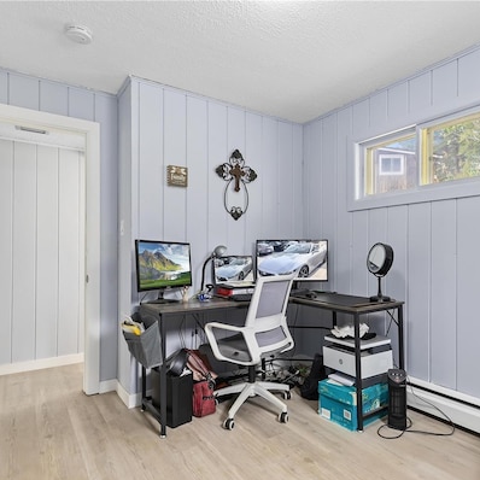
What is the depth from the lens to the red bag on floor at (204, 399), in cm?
252.5
